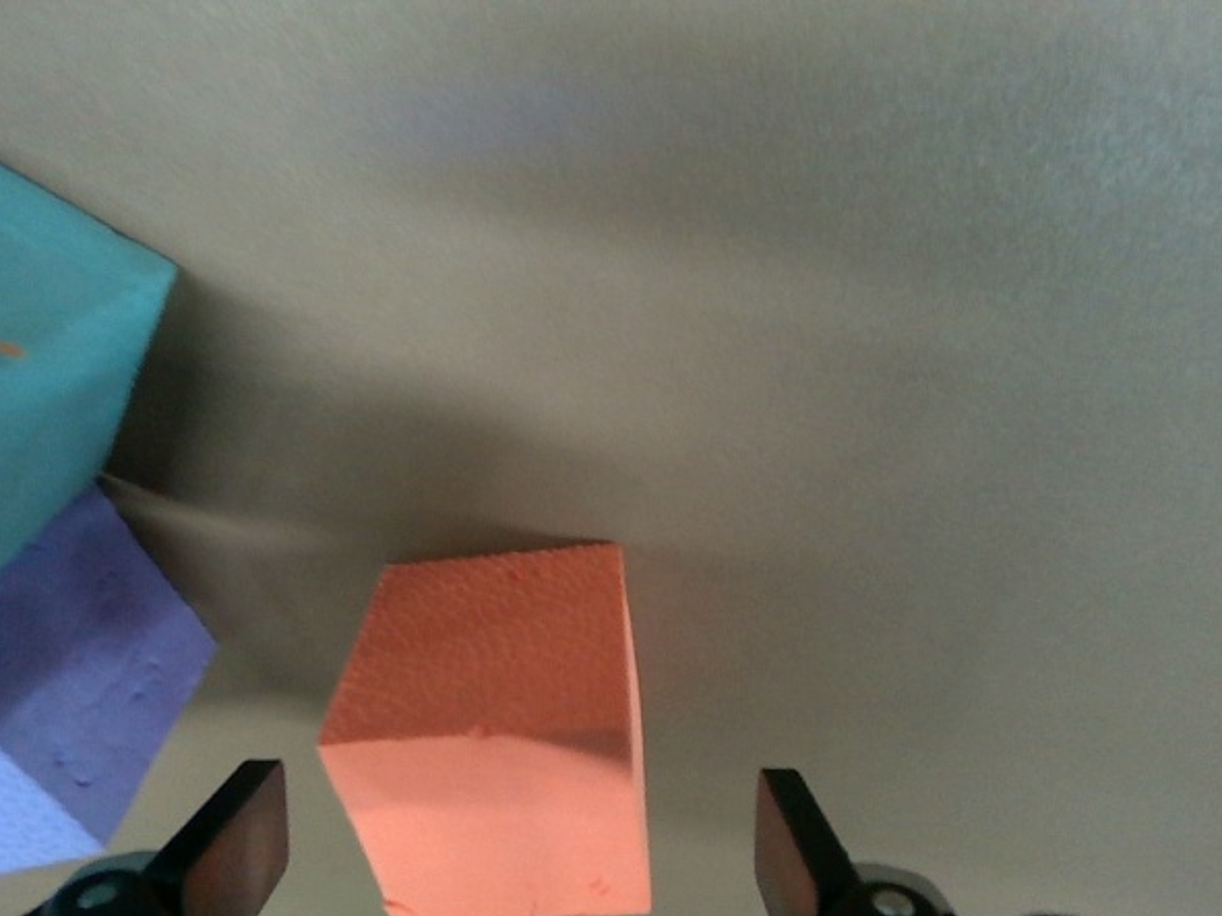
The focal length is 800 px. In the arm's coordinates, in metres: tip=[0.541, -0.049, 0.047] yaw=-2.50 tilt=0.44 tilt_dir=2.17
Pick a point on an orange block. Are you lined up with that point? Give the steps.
Orange block: at (480, 755)
Spot straight below the gripper: (522, 808)
Error right in the picture ≈ -0.007 m
Error up in the picture ≈ 0.019 m
Picture right, in the arm's axes = (cos(yaw), sin(yaw)) = (cos(-2.50), sin(-2.50)) = (-0.801, -0.598)
Picture up, in the arm's axes = (-sin(yaw), cos(yaw)) = (0.598, -0.801)
Move = error right × picture right + error up × picture up = -0.007 × (-0.801, -0.598) + 0.019 × (0.598, -0.801) = (0.017, -0.011) m
Target = tip + move = (0.541, -0.049) + (0.017, -0.011) = (0.558, -0.060) m
Distance to move = √(0.017² + (-0.011)²) = 0.02025 m
Lined up (within 0.02 m)? 0.02025 ≥ 0.02, so no
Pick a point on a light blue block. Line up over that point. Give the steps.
Light blue block: at (32, 300)
Spot straight below the gripper: (522, 808)
Error right in the picture ≈ -0.077 m
Error up in the picture ≈ 0.101 m
Picture right, in the arm's axes = (cos(yaw), sin(yaw)) = (cos(-2.50), sin(-2.50)) = (-0.801, -0.598)
Picture up, in the arm's axes = (-sin(yaw), cos(yaw)) = (0.598, -0.801)
Move = error right × picture right + error up × picture up = -0.077 × (-0.801, -0.598) + 0.101 × (0.598, -0.801) = (0.122, -0.035) m
Target = tip + move = (0.541, -0.049) + (0.122, -0.035) = (0.663, -0.084) m
Distance to move = √(0.122² + (-0.035)²) = 0.127 m
Lined up already (within 0.02 m)? 0.127 ≥ 0.02, so no
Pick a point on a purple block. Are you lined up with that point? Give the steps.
Purple block: at (67, 666)
Spot straight below the gripper: (522, 808)
Error right in the picture ≈ -0.097 m
Error up in the picture ≈ 0.022 m
Picture right, in the arm's axes = (cos(yaw), sin(yaw)) = (cos(-2.50), sin(-2.50)) = (-0.801, -0.598)
Picture up, in the arm's axes = (-sin(yaw), cos(yaw)) = (0.598, -0.801)
Move = error right × picture right + error up × picture up = -0.097 × (-0.801, -0.598) + 0.022 × (0.598, -0.801) = (0.091, 0.040) m
Target = tip + move = (0.541, -0.049) + (0.091, 0.040) = (0.632, -0.009) m
Distance to move = √(0.091² + 0.040²) = 0.099 m
Lined up (within 0.02 m)? 0.099 ≥ 0.02, so no
